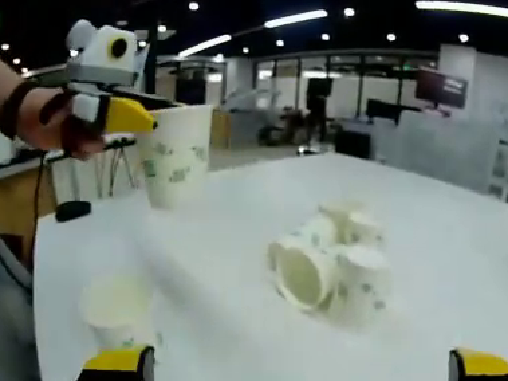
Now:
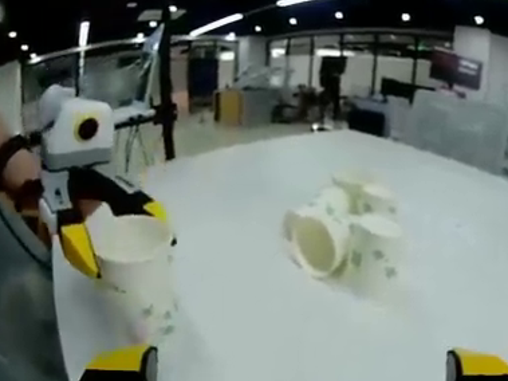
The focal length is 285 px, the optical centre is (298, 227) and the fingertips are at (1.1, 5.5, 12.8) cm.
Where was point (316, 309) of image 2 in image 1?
[302, 344]
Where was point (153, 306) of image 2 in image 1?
[134, 340]
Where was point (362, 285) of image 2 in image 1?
[350, 317]
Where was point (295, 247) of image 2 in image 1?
[280, 279]
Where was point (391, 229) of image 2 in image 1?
[378, 261]
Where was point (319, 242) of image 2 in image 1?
[305, 274]
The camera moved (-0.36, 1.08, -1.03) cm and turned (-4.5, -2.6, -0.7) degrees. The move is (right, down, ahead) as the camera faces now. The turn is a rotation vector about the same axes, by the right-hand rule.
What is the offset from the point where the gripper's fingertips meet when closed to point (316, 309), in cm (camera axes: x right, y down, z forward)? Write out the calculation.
Same point in image 1: (302, 344)
Lens distortion: too large to triangulate
Estimated depth: about 29.1 cm
Right of the camera: about 2.0 cm
Down from the camera: about 8.6 cm
Offset = (right, down, depth) - fingertips = (2.0, 8.6, 29.1) - (1.1, 5.5, 12.8) = (0.9, 3.1, 16.3) cm
Would the fingertips close on that exact spot? no
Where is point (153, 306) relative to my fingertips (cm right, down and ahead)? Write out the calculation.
Same point in image 1: (134, 340)
Lens distortion: too large to triangulate
Estimated depth: about 20.6 cm
Right of the camera: about -11.9 cm
Down from the camera: about 6.5 cm
Offset = (right, down, depth) - fingertips = (-11.9, 6.5, 20.6) - (1.1, 5.5, 12.8) = (-13.0, 1.0, 7.8) cm
Would the fingertips close on that exact spot? no
